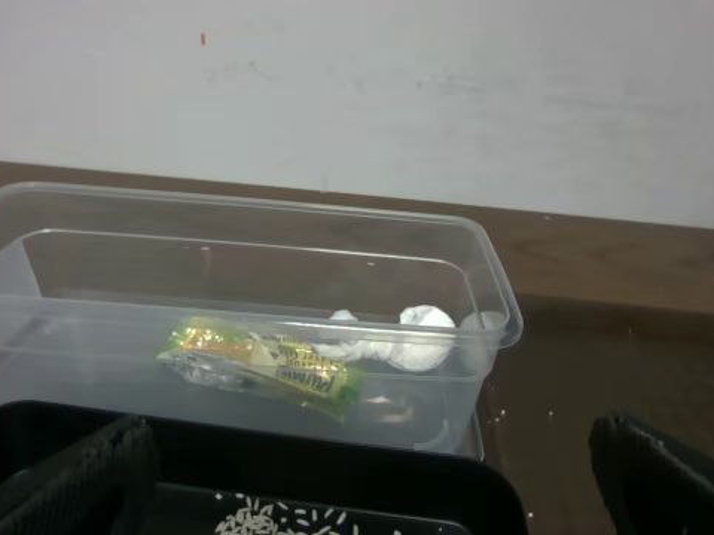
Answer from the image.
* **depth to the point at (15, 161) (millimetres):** 611
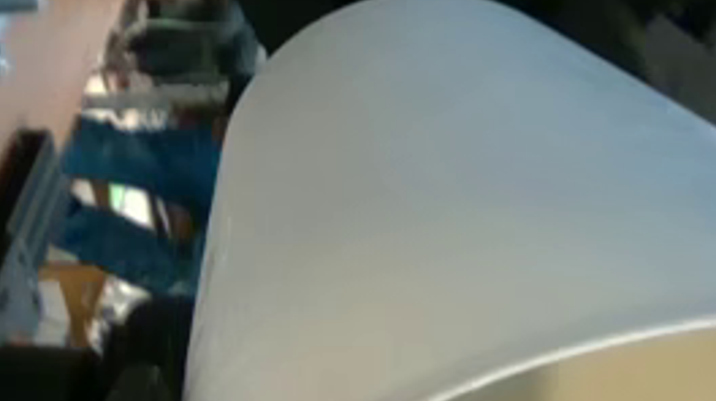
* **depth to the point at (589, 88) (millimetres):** 108
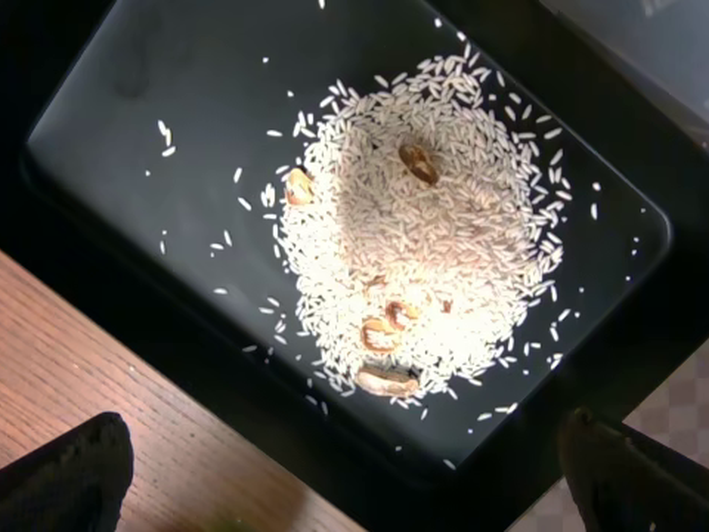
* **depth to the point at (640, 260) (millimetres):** 211
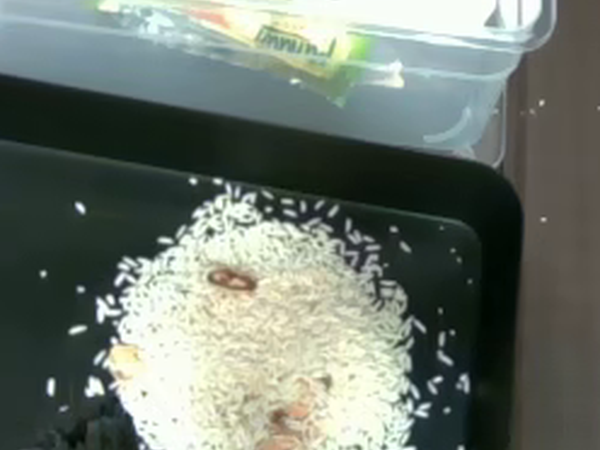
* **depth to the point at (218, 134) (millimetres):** 365
